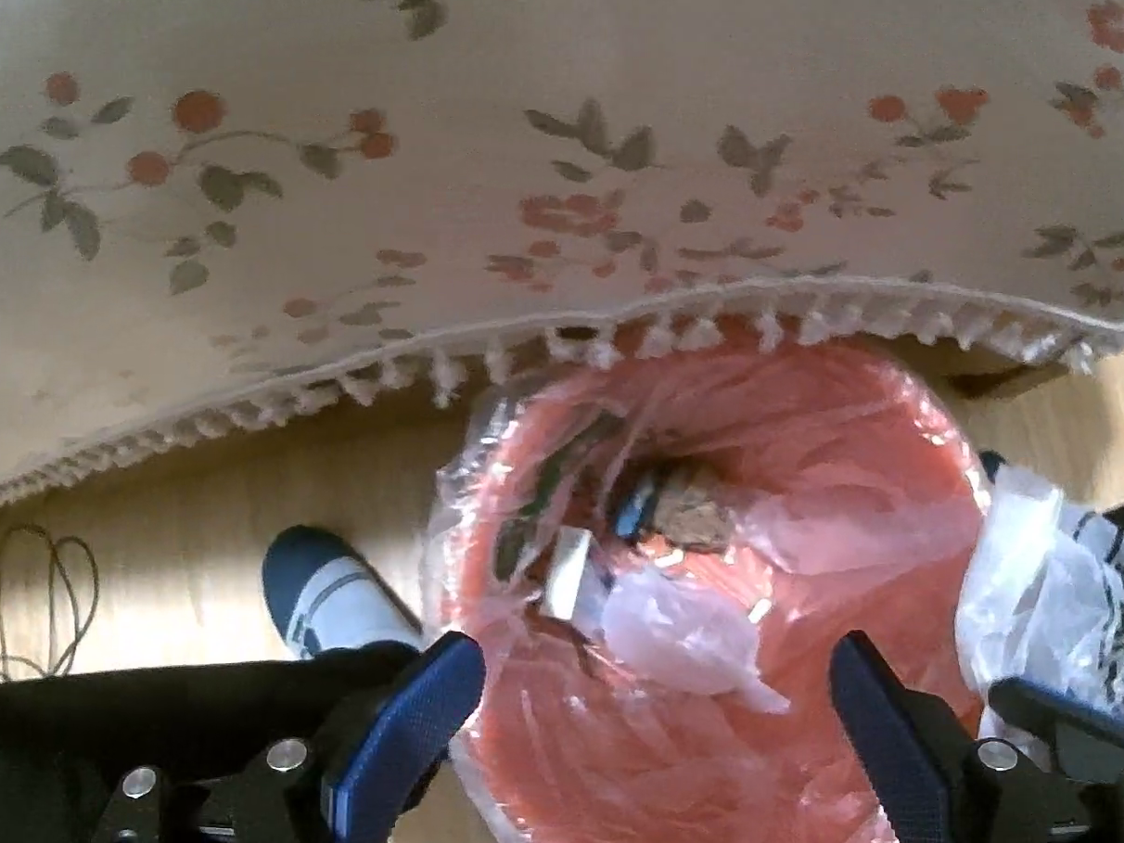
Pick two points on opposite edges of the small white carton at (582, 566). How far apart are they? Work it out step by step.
Real size ≈ 6.5 cm
Edges: (569, 622), (590, 533)
Apparent size = √((590 - 569)² + (622 - 533)²) = 91 px
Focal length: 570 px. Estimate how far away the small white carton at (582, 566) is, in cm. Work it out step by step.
Distance from the camera = focal length · real size / apparent size = 570 · 6.5 / 91 = 40.7 cm
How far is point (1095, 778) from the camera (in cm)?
8.0
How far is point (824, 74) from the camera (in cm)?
10.0
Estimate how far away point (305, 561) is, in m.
0.45
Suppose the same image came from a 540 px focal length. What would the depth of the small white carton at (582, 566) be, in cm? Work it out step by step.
Distance from the camera = focal length · real size / apparent size = 540 · 6.5 / 91 = 38.6 cm
